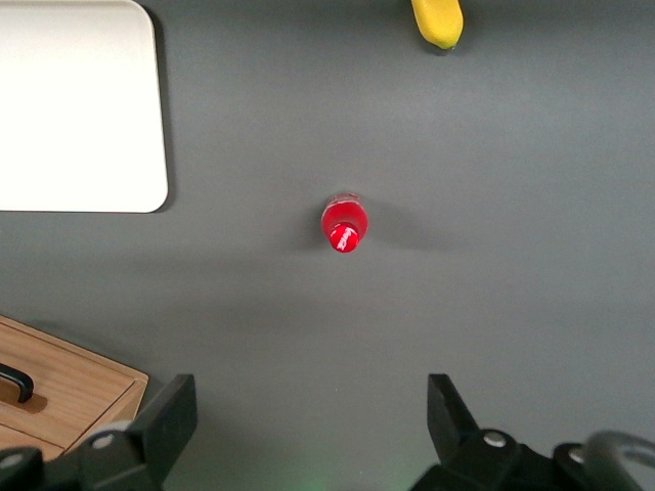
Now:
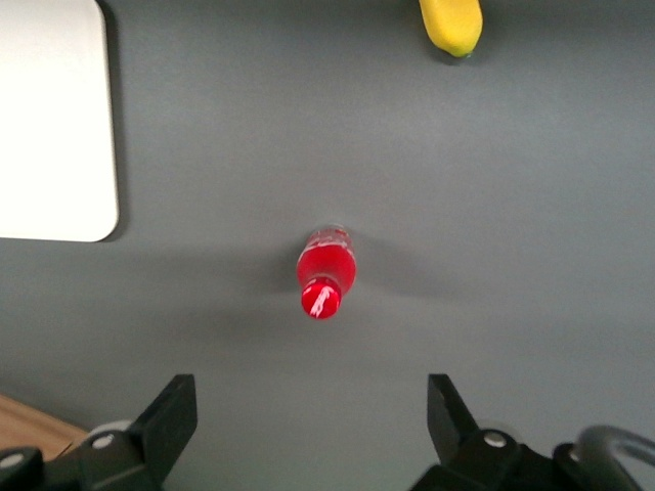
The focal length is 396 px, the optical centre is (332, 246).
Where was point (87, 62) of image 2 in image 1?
[139, 63]
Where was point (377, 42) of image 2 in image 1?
[378, 38]
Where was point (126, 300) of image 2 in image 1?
[175, 260]
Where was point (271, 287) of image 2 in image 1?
[296, 246]
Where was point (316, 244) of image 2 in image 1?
[336, 202]
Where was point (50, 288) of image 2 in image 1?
[112, 253]
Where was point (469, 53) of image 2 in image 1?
[453, 46]
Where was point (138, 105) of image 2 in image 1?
[182, 97]
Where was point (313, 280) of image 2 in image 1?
[338, 224]
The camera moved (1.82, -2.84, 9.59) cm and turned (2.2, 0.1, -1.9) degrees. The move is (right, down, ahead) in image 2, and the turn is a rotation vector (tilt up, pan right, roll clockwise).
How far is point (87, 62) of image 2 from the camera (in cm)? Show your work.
In image 1: (139, 63)
Lens distortion: small
Without the rotation = (139, 63) rotated by (-2.2, -0.1, 1.9) degrees = (147, 75)
Disparity in x = 147 - 87 = 60 px
Pixels from centre = 147 - 332 = -185 px
Depth = (focal length · move right - pixels from centre · move ahead) / disparity = (396 · 1.82 - (-185) · 9.59) / 60 = (720.72 - (-1774.15)) / 60 = 2494.87 / 60 = 41.6 cm
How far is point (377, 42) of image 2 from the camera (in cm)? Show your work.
In image 1: (378, 38)
Lens distortion: small
Without the rotation = (378, 38) rotated by (-2.2, -0.1, 1.9) degrees = (383, 59)
Disparity in y = 59 - 42 = 17 px
Pixels from centre = 59 - 246 = -187 px
Depth = (focal length · move down - pixels from centre · move ahead) / disparity = (396 · (-2.84) - (-187) · 9.59) / 17 = (-1124.64 - (-1793.33)) / 17 = 668.69 / 17 = 39.3 cm
